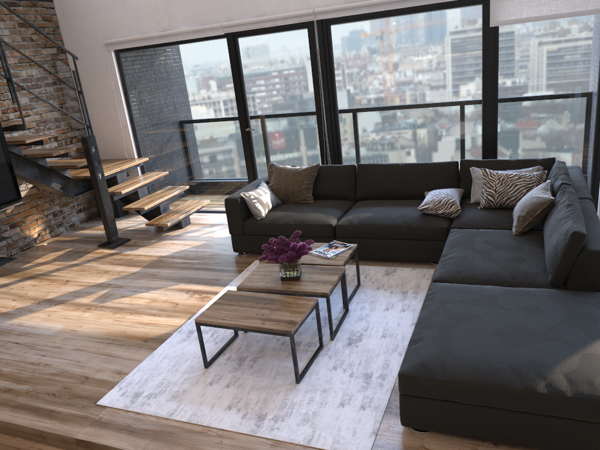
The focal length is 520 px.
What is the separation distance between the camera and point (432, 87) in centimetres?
504

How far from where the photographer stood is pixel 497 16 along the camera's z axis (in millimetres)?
4547

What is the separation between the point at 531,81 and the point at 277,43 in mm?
2534

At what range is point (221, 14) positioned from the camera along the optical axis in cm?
549

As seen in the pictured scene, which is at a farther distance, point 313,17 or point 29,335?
point 313,17

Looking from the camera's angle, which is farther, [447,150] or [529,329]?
[447,150]

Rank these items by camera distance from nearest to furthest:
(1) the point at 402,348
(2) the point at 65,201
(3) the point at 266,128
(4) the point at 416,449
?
(4) the point at 416,449, (1) the point at 402,348, (3) the point at 266,128, (2) the point at 65,201

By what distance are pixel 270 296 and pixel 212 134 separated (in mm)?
3332

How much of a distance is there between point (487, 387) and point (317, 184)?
3.22 meters

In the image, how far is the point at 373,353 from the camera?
3.20 metres

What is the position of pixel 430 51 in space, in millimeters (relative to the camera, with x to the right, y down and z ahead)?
(1239, -1722, 4939)

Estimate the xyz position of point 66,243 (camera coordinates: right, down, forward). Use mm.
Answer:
(-2707, 121, 6024)

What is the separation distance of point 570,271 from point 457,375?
1118mm

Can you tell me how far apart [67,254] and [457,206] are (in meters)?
4.09

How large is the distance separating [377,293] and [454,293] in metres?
0.95

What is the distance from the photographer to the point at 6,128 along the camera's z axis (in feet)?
15.9

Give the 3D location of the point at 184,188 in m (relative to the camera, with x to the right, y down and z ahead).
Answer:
(-1.41, -0.54, 6.34)

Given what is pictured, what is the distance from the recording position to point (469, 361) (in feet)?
7.87

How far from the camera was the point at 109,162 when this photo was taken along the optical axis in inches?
258

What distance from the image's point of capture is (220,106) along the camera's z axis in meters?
5.96

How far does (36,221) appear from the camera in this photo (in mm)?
6082

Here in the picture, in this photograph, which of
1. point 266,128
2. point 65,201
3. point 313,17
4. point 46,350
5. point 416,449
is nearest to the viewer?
point 416,449

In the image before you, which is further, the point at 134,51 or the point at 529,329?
the point at 134,51
